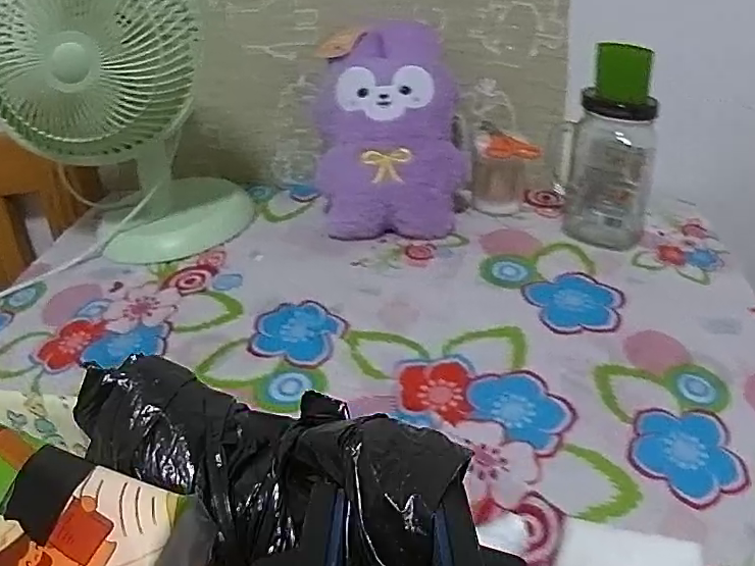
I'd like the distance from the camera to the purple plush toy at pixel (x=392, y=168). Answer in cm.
Measured from the camera, the purple plush toy at pixel (x=392, y=168) is 56.4 cm away.
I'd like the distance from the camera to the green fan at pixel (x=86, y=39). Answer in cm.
Measured from the camera, the green fan at pixel (x=86, y=39) is 41.4 cm away.
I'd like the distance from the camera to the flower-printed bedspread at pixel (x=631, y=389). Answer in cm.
Measured from the camera, the flower-printed bedspread at pixel (x=631, y=389) is 41.2 cm away.
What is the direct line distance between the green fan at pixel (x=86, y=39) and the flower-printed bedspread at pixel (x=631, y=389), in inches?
The distance separating the green fan at pixel (x=86, y=39) and the flower-printed bedspread at pixel (x=631, y=389) is roughly 19.2 in.
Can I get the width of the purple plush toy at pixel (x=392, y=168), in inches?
Measured across, the purple plush toy at pixel (x=392, y=168) comes to 5.1 in.
